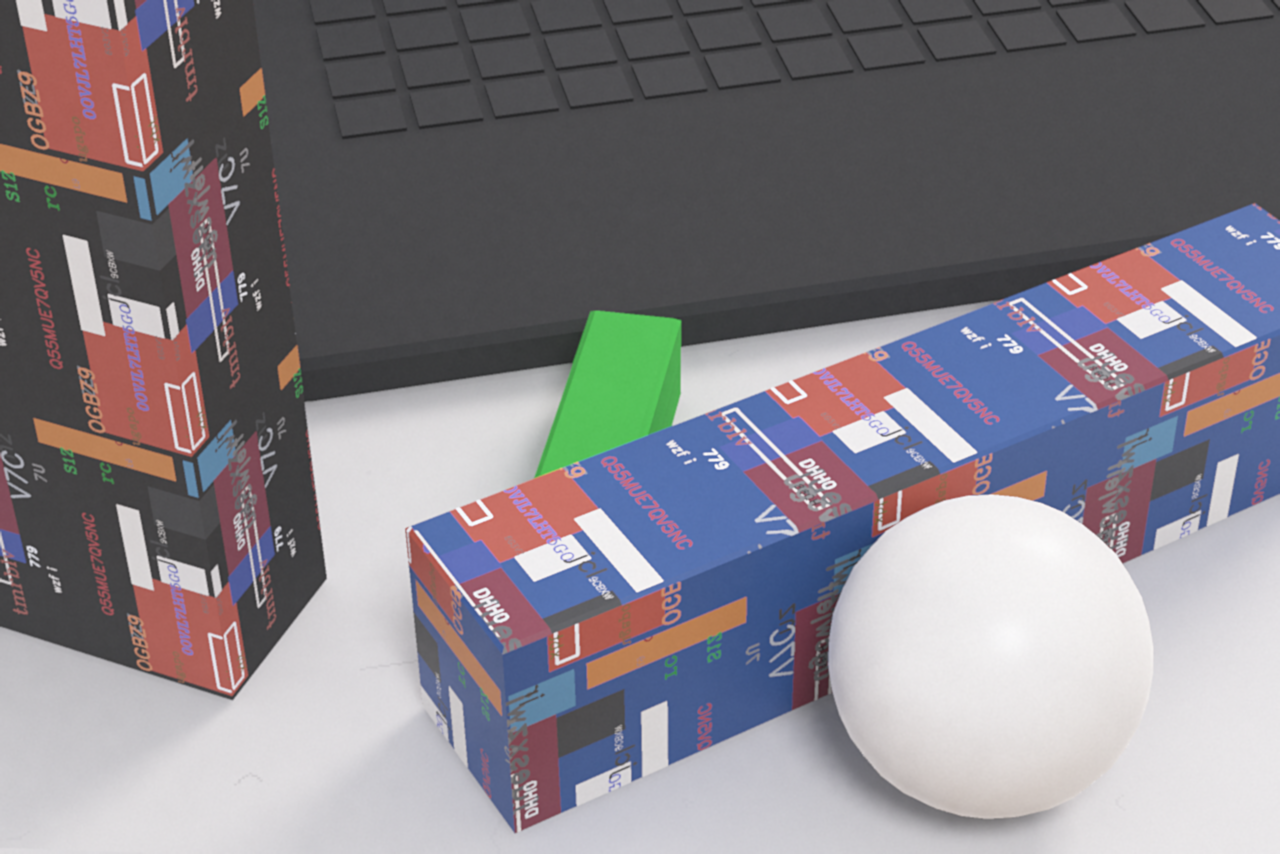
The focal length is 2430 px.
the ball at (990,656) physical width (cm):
5.5
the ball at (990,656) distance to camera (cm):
40.2
